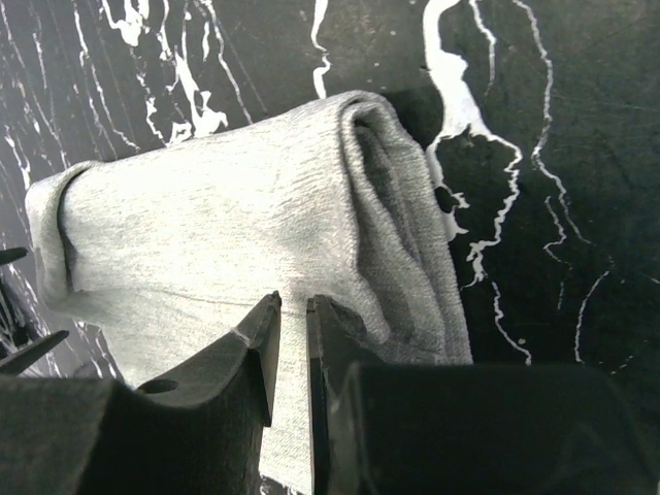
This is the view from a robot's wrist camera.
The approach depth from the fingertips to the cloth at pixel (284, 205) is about 10 millimetres.
